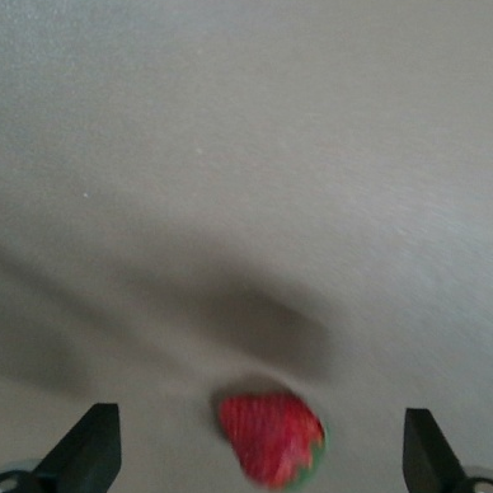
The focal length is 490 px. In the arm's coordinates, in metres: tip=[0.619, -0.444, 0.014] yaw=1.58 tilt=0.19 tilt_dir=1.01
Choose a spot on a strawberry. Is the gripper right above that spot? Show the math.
Strawberry: pixel (271, 440)
Going straight down, the gripper lands at: (260, 421)
Offset right in the picture: about 0.004 m
Offset up in the picture: about -0.007 m
Picture right, in the arm's axes = (cos(yaw), sin(yaw)) = (cos(1.58), sin(1.58)) = (-0.009, 1.000)
Picture up, in the arm's axes = (-sin(yaw), cos(yaw)) = (-1.000, -0.009)
Move = offset right * picture right + offset up * picture up = 0.004 * (-0.009, 1.000) + (-0.007) * (-1.000, -0.009) = (0.007, 0.004) m
New position = tip + move = (0.619, -0.444) + (0.007, 0.004) = (0.626, -0.440) m
Distance to move = sqrt(0.007^2 + 0.004^2) = 0.008 m
Lined up (within 0.02 m)? 0.008 < 0.02, so yes
